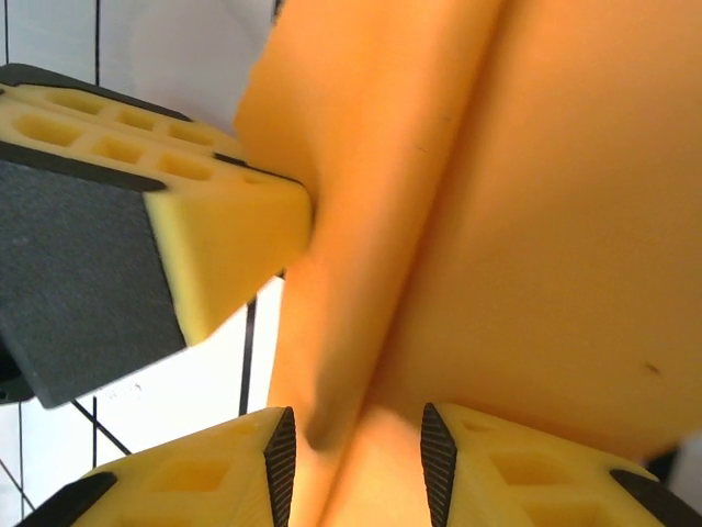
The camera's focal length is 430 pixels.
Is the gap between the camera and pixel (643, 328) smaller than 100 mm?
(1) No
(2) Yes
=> 2
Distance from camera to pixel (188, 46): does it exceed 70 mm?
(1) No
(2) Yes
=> 2
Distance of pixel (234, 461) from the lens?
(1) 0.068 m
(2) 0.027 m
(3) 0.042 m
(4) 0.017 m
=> 1
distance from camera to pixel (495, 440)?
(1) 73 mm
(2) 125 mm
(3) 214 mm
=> 1
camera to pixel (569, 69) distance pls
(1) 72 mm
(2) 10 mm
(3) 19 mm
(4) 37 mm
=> 1
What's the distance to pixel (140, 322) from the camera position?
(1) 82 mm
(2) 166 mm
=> 1
